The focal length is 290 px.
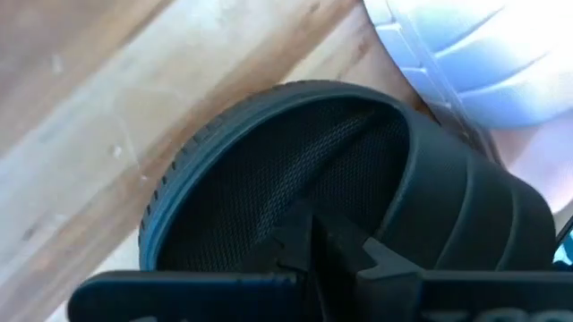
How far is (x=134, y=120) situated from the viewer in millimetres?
93

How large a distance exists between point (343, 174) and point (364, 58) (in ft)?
0.173

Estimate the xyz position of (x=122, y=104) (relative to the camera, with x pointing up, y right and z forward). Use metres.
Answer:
(0.019, -0.052, 0.090)

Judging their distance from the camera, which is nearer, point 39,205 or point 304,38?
point 39,205

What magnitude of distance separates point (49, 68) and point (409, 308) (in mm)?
103

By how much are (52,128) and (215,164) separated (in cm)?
4.8

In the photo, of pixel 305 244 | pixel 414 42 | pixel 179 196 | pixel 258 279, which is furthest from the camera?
pixel 414 42

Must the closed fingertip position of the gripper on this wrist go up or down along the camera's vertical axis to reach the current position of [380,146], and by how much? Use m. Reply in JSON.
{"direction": "up", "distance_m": 0.026}

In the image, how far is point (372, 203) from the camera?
119mm

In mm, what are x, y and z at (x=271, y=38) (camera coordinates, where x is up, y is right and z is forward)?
(46, -6, 105)

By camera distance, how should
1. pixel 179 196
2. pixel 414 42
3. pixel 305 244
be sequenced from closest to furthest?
pixel 305 244, pixel 179 196, pixel 414 42

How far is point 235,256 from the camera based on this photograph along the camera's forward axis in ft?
0.343

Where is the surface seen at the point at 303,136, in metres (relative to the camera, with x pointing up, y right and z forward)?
(0.010, 0.005, 0.110)

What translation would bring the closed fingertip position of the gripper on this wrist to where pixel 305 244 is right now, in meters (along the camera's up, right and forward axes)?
(0.000, -0.006, -0.040)

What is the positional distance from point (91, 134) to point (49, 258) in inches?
1.72

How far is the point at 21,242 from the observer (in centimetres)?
8.9

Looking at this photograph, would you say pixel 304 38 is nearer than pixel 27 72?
No

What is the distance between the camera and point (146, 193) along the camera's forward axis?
0.101m

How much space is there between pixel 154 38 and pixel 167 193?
0.161 ft

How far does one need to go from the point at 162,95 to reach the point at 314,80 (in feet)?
0.186

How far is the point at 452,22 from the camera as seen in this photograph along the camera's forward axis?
0.106 m

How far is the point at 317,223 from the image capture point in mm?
86

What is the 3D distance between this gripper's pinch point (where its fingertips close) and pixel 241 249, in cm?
3.0

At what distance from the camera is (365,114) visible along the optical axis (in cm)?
11.7

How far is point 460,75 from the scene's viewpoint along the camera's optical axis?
12.2 cm

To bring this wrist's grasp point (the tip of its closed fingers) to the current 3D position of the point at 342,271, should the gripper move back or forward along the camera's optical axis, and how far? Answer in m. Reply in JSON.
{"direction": "back", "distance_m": 0.042}
